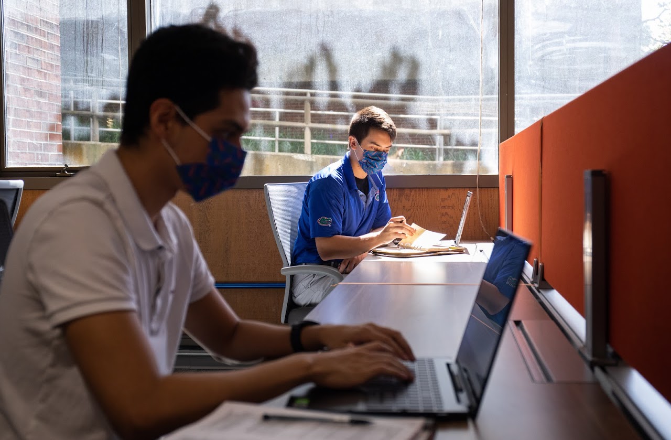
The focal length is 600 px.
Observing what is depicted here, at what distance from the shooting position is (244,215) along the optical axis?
138 inches

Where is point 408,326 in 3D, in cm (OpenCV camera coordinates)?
(18, 26, 146)

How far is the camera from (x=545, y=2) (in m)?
3.38

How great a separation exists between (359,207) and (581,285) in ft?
5.57

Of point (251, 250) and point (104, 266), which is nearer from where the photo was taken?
point (104, 266)

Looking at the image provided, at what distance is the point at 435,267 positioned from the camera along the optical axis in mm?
2395

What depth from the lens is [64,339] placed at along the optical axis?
2.83 ft

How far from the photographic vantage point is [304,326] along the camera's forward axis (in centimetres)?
120

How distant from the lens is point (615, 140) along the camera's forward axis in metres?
1.13

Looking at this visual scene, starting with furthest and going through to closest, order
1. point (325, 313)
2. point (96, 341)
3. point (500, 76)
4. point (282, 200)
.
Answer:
1. point (500, 76)
2. point (282, 200)
3. point (325, 313)
4. point (96, 341)

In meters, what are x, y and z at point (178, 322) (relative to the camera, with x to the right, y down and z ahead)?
(-0.30, 0.19, 1.12)

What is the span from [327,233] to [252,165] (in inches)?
42.1

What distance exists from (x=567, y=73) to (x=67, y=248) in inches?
125

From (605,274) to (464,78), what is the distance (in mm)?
2527

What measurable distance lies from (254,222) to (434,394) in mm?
2666

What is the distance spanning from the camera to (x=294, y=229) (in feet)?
9.50

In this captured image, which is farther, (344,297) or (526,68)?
(526,68)

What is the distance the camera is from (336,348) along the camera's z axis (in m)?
1.11

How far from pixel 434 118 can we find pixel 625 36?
110cm

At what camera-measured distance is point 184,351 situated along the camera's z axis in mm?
3457

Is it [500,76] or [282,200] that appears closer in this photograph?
[282,200]

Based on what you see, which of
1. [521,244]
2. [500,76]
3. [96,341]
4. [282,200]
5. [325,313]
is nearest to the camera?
[96,341]

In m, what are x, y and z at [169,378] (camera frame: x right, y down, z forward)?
(-0.23, 0.22, 0.83)
